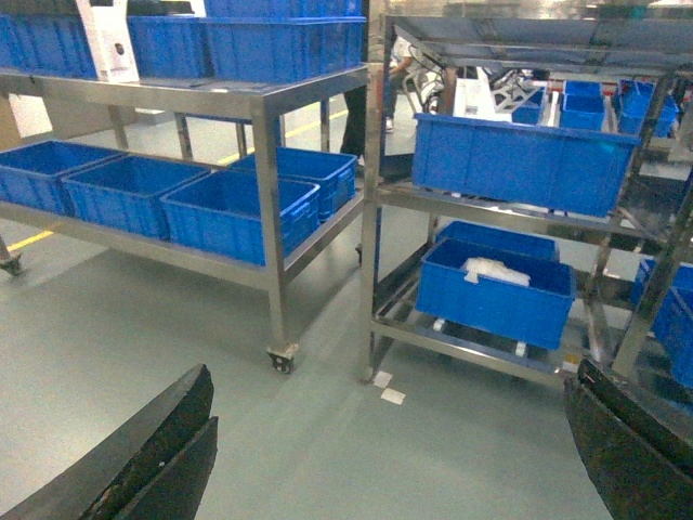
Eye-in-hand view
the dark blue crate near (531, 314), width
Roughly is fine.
41 cm
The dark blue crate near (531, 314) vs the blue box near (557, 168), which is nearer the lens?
The blue box
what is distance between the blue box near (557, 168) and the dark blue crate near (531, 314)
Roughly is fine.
42 cm
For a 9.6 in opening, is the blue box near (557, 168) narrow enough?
Yes
